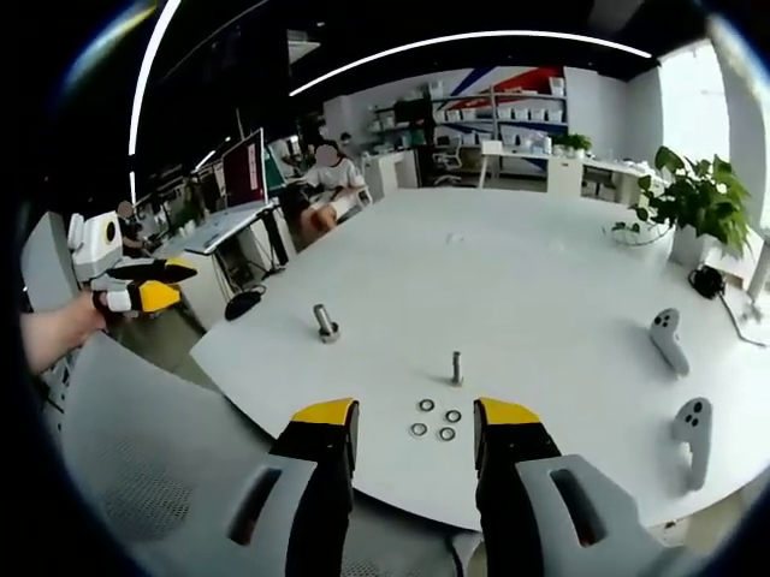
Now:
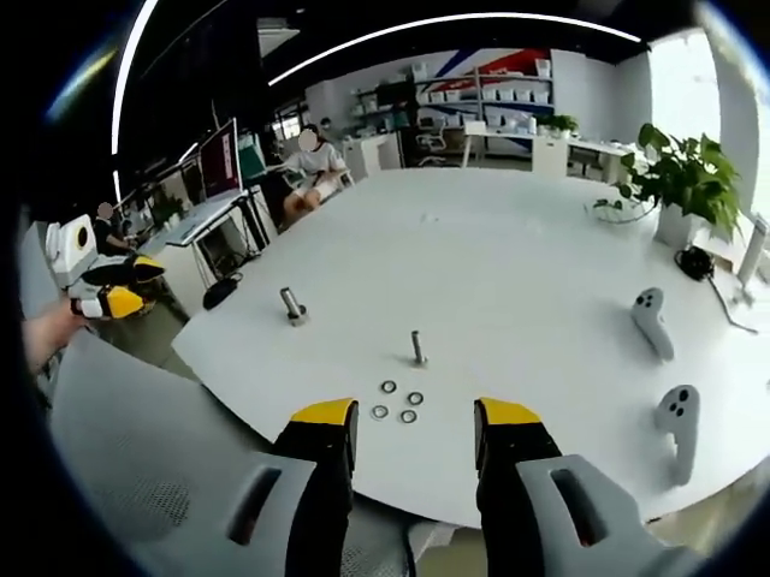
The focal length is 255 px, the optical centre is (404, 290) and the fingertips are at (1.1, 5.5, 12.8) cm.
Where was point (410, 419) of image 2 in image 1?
[449, 436]
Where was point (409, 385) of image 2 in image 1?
[447, 403]
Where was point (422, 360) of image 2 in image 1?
[460, 379]
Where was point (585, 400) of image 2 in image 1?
[603, 415]
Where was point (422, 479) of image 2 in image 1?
[460, 492]
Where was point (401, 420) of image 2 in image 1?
[440, 437]
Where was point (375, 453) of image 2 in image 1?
[414, 469]
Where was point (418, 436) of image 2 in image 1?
[456, 453]
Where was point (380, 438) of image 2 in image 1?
[418, 454]
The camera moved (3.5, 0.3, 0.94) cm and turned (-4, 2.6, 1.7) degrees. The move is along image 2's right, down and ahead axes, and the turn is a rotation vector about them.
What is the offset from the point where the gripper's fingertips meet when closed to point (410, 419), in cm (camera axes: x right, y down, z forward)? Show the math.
Same point in image 1: (449, 436)
Lens distortion: too large to triangulate
Depth by eye ≈ 25.6 cm
Right of the camera ≈ 0.7 cm
Down from the camera ≈ 14.3 cm
Offset = (right, down, depth) - fingertips = (0.7, 14.3, 25.6) - (1.1, 5.5, 12.8) = (-0.4, 8.8, 12.8) cm
Would closing now pinch that exact spot? no
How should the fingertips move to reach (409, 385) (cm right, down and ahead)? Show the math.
Same point in image 1: (447, 403)
Lens distortion: too large to triangulate
Depth by eye ≈ 29.1 cm
Right of the camera ≈ 0.6 cm
Down from the camera ≈ 11.4 cm
Offset = (right, down, depth) - fingertips = (0.6, 11.4, 29.1) - (1.1, 5.5, 12.8) = (-0.5, 5.9, 16.3) cm
Would closing now pinch that exact spot? no
